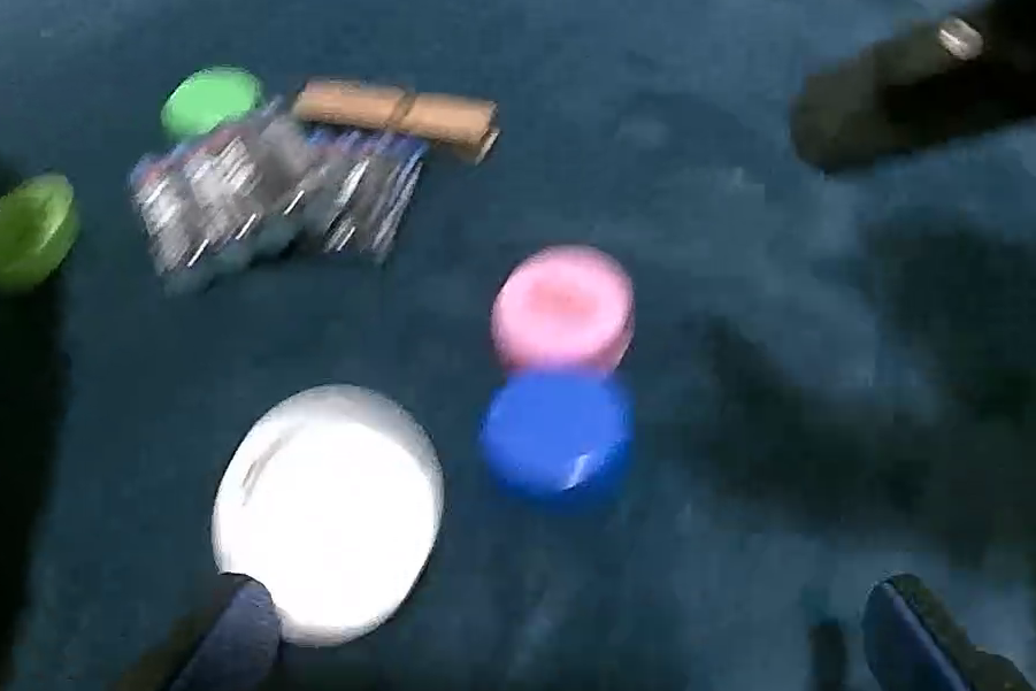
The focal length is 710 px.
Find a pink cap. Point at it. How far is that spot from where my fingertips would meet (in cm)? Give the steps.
Where the fingertips would meet: pixel (577, 565), depth ≈ 13.1 cm
Pink cap: pixel (565, 307), depth ≈ 15.4 cm
Forward = object depth - fingertip depth = 15.4 - 13.1 = 2.3 cm
Right of the fingertips ≈ -0.3 cm
Down from the fingertips ≈ -5.1 cm
Straight-line distance = √(forward² + right² + down²) = √(2.3² + (-0.3)² + (-5.1)²) = 5.6 cm
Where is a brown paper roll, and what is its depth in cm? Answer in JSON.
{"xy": [398, 115], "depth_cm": 19.3}
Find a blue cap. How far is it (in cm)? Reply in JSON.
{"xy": [559, 437], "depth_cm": 13.4}
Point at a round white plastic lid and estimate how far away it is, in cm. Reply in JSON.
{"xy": [329, 512], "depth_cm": 12.4}
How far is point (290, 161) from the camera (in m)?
0.168
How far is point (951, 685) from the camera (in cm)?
7.8
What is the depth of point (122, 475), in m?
0.129
